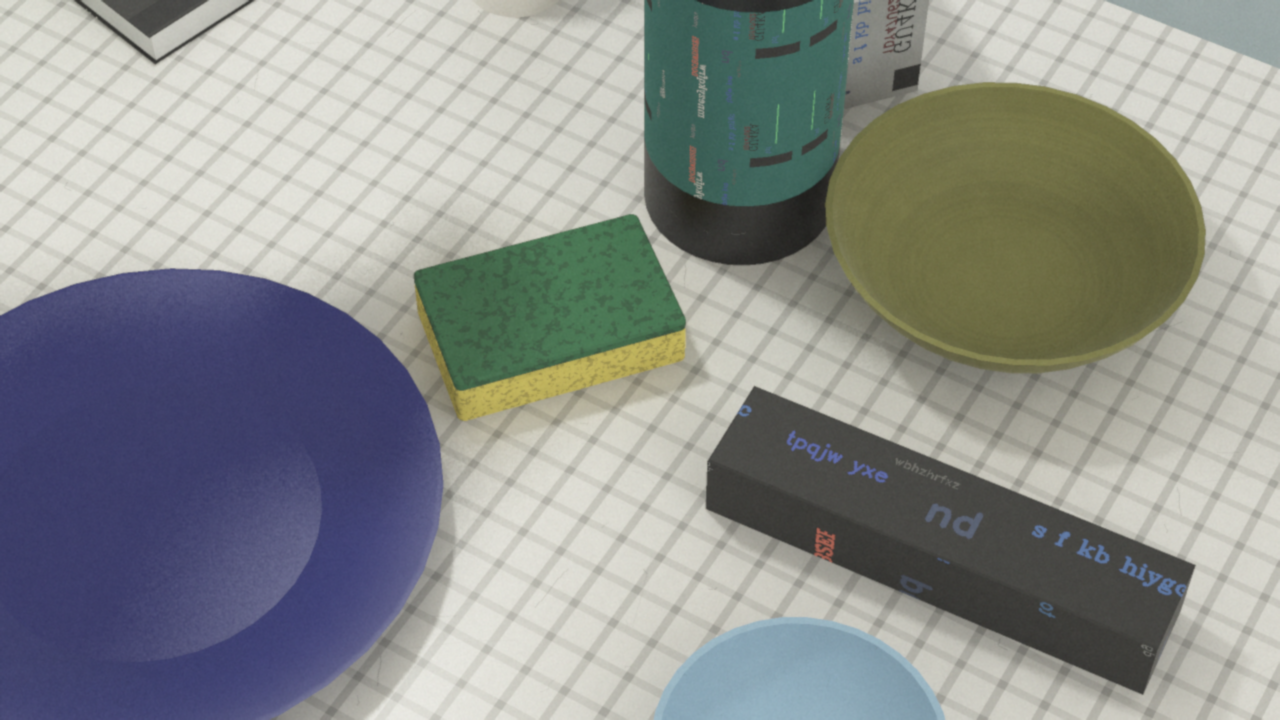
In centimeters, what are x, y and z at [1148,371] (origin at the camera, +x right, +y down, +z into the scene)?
(22.0, 0.5, 103.8)

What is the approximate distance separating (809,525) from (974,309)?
149mm

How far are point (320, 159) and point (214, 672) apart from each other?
0.926 ft

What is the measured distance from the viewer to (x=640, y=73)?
1.15m

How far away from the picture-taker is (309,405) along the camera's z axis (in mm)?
1017

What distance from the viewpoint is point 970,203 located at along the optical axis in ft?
3.58

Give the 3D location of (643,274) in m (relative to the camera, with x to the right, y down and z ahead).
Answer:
(0.002, -0.037, 1.036)

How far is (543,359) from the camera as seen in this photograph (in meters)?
1.01

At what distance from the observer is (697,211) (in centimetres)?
105.5

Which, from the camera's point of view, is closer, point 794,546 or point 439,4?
point 794,546

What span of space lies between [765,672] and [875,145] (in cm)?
26.5

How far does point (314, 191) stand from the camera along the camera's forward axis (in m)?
1.10

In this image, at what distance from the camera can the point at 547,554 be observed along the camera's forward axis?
3.215ft

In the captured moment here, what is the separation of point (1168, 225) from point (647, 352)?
0.778ft

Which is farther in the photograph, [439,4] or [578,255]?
[439,4]

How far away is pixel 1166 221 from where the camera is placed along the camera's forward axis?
1.05 metres

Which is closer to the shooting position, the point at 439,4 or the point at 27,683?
the point at 27,683

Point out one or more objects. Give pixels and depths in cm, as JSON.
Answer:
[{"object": "plate", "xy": [201, 497], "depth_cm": 99.3}, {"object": "sponge", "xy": [549, 316], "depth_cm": 102.2}]
